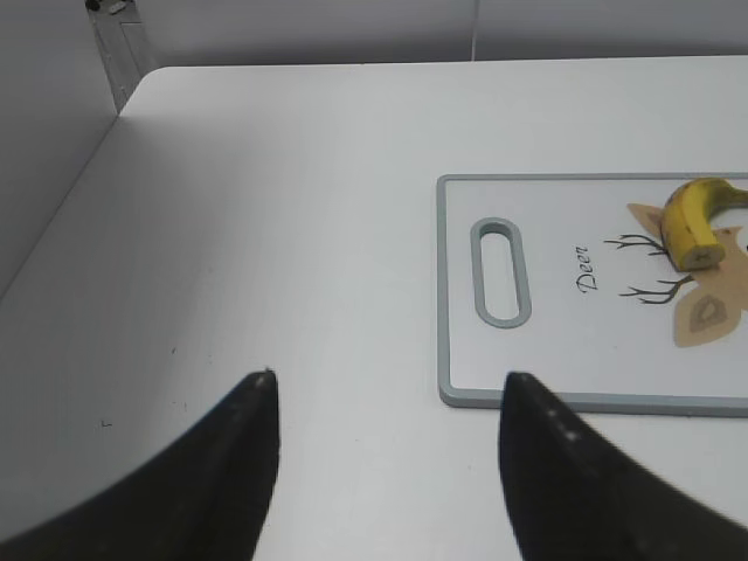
What lateral offset separates the board at <443, 293> from the gripper's fingertips?

Right by 47 mm

Give the along-axis distance from the fingertip plane to the board at <443, 293>.

About 301 mm

